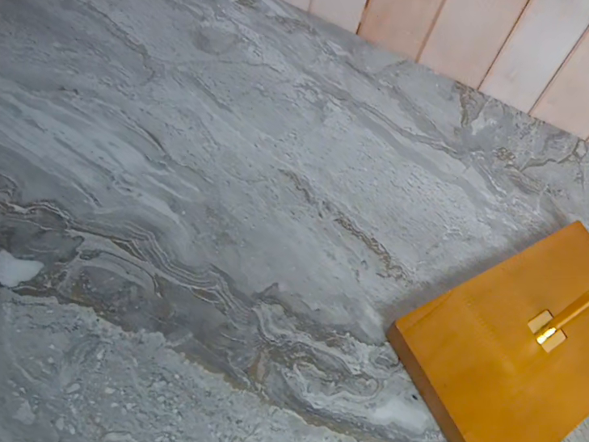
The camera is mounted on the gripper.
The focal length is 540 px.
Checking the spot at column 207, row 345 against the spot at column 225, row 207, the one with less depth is the spot at column 207, row 345.
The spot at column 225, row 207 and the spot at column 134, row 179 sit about 55 millimetres from each other.
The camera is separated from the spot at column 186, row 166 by 400 millimetres.
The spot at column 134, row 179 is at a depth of 388 millimetres.
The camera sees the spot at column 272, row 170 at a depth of 412 millimetres.
